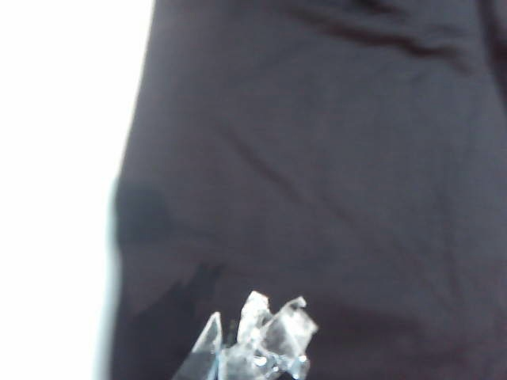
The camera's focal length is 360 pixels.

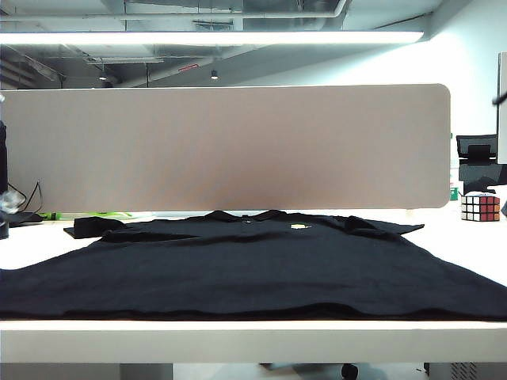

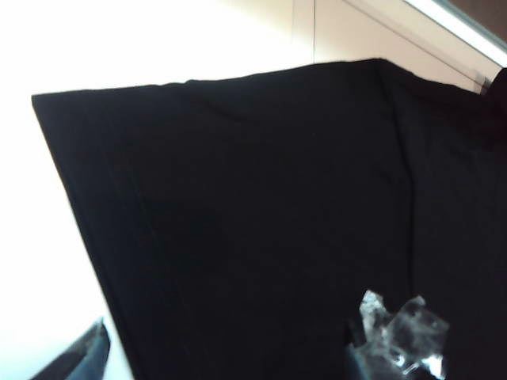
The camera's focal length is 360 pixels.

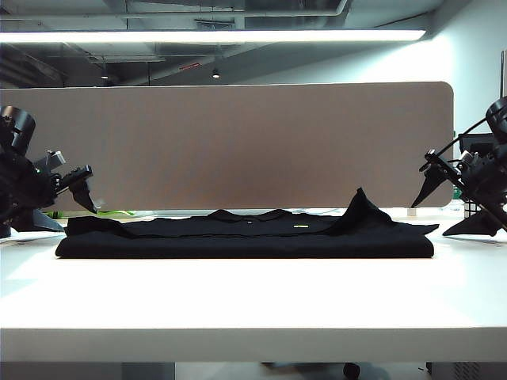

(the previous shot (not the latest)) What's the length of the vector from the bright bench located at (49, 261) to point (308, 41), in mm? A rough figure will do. 177
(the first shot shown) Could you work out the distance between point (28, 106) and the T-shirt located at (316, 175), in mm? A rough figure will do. 158
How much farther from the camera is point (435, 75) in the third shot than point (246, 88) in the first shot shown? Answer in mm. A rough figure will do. 68
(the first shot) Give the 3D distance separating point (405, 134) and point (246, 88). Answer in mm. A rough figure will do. 163
